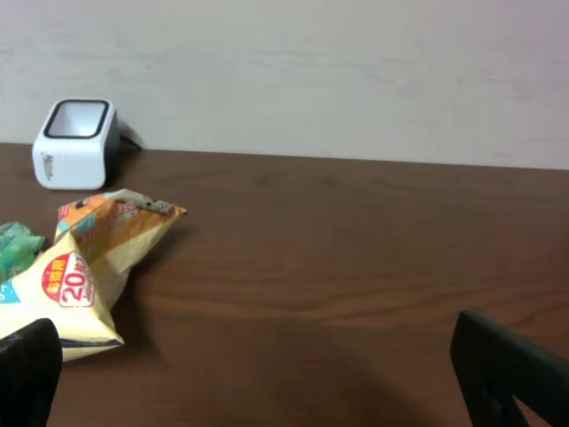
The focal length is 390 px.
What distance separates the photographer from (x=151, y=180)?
1.659 feet

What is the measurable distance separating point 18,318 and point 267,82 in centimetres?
44.3

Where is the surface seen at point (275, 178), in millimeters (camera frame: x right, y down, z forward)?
(-13, -49, 540)

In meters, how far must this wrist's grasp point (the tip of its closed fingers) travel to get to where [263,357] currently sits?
0.203

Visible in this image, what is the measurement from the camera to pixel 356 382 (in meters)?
0.275

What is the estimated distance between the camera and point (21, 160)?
528 millimetres

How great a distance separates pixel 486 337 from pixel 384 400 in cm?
20.6

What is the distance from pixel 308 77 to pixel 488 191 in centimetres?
29.5

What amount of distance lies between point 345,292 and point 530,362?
0.282 metres

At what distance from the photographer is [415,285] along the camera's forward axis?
0.371m

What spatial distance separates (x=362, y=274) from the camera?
0.377 m

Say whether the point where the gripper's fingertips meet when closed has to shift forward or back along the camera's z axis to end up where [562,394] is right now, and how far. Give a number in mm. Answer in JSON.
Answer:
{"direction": "back", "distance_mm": 26}

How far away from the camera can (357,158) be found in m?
0.618

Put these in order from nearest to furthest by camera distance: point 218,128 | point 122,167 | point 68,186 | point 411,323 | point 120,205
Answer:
1. point 120,205
2. point 411,323
3. point 68,186
4. point 122,167
5. point 218,128

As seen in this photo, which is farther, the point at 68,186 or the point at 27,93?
the point at 27,93

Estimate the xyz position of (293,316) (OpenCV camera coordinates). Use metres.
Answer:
(0.007, 0.086, 0.323)

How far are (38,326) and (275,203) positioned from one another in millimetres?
403

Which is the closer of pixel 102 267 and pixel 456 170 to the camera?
pixel 102 267

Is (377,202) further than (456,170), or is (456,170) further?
(456,170)

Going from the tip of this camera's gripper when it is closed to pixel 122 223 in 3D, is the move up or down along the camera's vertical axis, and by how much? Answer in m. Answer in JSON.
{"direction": "up", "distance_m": 0.026}

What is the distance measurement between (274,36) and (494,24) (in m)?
0.292

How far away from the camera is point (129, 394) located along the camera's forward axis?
0.813 feet

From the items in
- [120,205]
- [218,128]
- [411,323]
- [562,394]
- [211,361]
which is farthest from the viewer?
[218,128]

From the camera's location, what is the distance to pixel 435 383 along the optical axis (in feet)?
0.924

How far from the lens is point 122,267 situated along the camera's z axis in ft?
1.020

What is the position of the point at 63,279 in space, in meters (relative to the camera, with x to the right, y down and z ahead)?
(-0.134, 0.040, 0.221)

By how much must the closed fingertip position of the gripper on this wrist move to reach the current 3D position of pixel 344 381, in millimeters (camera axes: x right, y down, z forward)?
(51, 84, 181)
